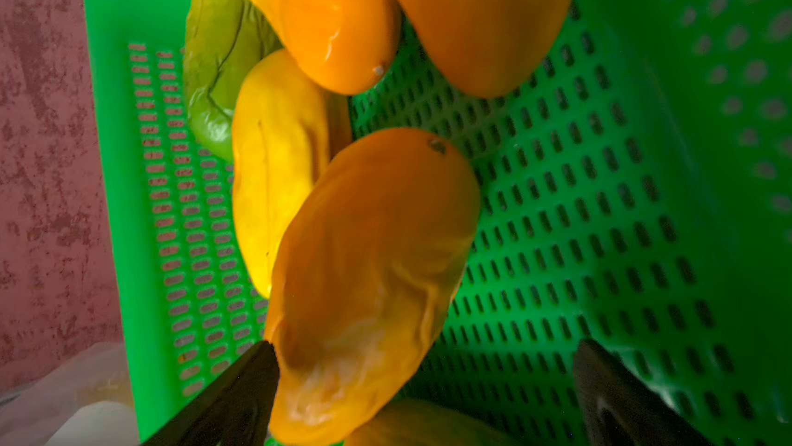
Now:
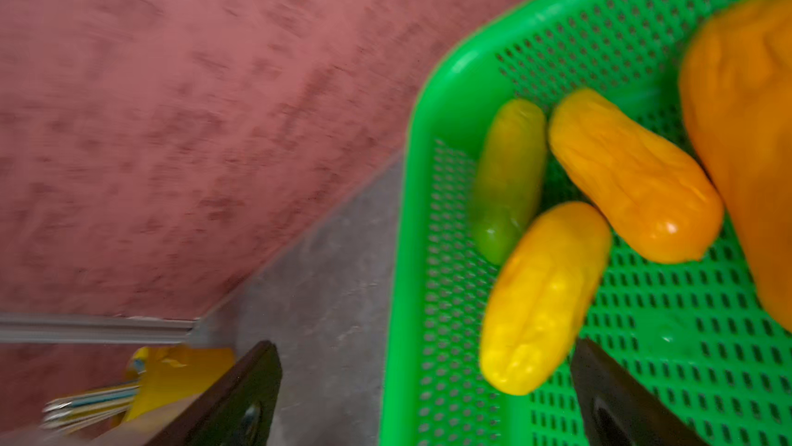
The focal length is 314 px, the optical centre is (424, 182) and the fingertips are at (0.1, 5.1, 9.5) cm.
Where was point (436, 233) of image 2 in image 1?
[154, 148]
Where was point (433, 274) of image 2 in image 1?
[161, 194]
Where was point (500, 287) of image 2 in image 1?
[234, 194]
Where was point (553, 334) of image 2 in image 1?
[299, 210]
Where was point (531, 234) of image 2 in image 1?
[236, 110]
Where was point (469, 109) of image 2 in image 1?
out of view
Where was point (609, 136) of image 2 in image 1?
out of view
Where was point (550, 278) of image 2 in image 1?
[268, 151]
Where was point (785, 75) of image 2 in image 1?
out of view
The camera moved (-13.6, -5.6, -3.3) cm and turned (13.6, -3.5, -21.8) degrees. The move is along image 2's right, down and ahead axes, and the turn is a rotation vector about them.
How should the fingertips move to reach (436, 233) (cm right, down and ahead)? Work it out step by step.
In image 1: (154, 148)
Lens distortion: small
Without the rotation = (154, 148) rotated by (-13.6, 3.5, 21.8) degrees = (209, 134)
Disparity in x = 209 - 436 = -227 px
Pixels from centre = 209 - 424 = -215 px
Depth = (focal length · move right - pixels from centre · move ahead) / disparity = (314 · (-13.6) - (-215) · (-3.3)) / (-227) = (-4270.4 - 709.5) / (-227) = -4979.9 / (-227) = 21.9 cm
Right of the camera ≈ 0.8 cm
Down from the camera ≈ 3.3 cm
Offset = (right, down, depth) - fingertips = (0.8, 3.3, 21.9) - (0.1, 5.1, 9.5) = (0.7, -1.8, 12.4) cm
If I closed now, would that point be between the fingertips? no
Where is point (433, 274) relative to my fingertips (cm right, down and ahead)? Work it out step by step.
In image 1: (161, 194)
Lens distortion: small
Without the rotation = (161, 194) rotated by (-13.6, 3.5, 21.8) degrees = (192, 174)
Disparity in x = 192 - 433 = -241 px
Pixels from centre = 192 - 424 = -232 px
Depth = (focal length · move right - pixels from centre · move ahead) / disparity = (314 · (-13.6) - (-232) · (-3.3)) / (-241) = (-4270.4 - 765.6) / (-241) = -5036 / (-241) = 20.9 cm
Right of the camera ≈ 0.5 cm
Down from the camera ≈ 5.7 cm
Offset = (right, down, depth) - fingertips = (0.5, 5.7, 20.9) - (0.1, 5.1, 9.5) = (0.4, 0.6, 11.4) cm
If I closed now, would that point be between the fingertips? no
